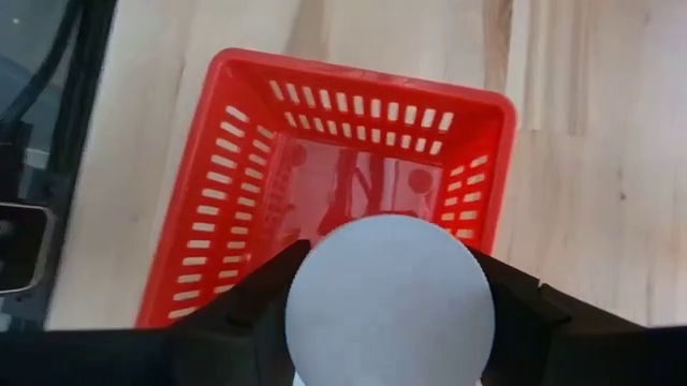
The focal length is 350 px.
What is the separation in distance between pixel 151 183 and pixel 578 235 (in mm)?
219

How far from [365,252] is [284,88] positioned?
3.70 inches

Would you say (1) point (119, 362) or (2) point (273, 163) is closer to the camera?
(1) point (119, 362)

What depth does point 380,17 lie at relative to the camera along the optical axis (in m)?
0.19

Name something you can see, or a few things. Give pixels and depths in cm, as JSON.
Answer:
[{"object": "white-capped amber pill bottle", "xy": [389, 295], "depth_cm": 7.2}]

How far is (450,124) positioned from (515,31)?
0.08 metres

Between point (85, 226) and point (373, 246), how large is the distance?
0.631ft

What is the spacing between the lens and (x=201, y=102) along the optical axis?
0.13 metres

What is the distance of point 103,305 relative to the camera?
0.18 meters

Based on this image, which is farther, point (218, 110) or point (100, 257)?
point (100, 257)

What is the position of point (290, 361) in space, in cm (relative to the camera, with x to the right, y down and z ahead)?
(-1.4, 3.9, 8.1)

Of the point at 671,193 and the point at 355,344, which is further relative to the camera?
the point at 671,193

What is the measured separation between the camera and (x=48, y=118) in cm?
19.4

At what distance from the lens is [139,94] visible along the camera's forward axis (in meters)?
0.20

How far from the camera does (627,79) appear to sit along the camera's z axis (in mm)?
169

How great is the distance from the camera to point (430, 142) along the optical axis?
0.15 metres

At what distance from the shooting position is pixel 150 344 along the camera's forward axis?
3.5 cm

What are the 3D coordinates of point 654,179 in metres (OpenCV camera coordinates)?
(0.143, -0.007, 0.162)
